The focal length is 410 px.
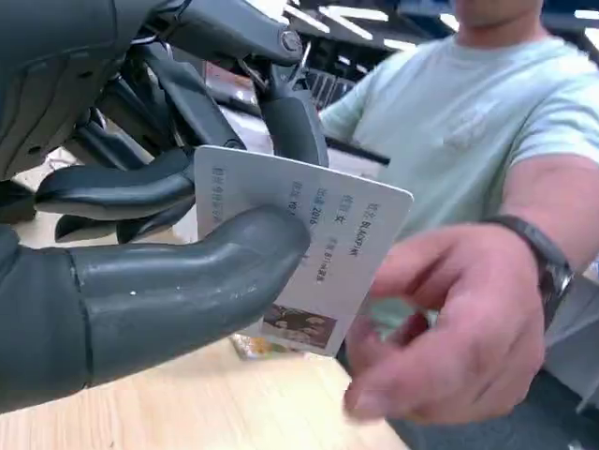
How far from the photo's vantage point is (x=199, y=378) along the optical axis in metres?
0.41

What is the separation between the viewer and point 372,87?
0.81 metres

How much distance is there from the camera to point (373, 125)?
75.9 cm

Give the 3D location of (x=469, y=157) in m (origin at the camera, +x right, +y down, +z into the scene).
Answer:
(0.250, -0.099, 0.621)

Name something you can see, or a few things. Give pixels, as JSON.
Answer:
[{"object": "white printed card", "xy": [334, 258]}]

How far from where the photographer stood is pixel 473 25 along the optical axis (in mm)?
624

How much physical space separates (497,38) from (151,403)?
666mm

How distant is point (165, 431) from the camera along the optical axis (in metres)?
0.34

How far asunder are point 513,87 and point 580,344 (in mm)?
2618

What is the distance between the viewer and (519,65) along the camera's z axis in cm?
60.4

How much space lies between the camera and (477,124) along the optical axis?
24.24 inches

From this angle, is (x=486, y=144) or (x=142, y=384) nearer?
(x=142, y=384)

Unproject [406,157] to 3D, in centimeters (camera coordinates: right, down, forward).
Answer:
(17.6, -11.2, 68.8)

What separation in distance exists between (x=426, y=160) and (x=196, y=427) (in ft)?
1.68

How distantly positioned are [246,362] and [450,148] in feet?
1.44

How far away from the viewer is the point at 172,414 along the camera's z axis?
1.172ft

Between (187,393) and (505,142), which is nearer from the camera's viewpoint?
(187,393)
